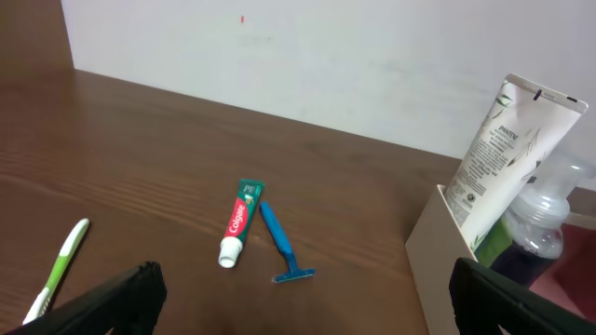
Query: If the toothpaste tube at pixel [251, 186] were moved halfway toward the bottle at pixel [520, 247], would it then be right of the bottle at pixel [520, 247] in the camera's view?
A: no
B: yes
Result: A
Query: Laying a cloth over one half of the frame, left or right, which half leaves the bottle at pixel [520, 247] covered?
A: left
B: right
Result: B
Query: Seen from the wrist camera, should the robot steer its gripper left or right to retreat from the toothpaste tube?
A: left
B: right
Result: B
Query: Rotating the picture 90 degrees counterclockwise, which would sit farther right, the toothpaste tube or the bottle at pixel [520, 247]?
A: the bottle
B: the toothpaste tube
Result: A
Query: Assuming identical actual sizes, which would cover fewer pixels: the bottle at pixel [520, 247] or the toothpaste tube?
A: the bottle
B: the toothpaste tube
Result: B
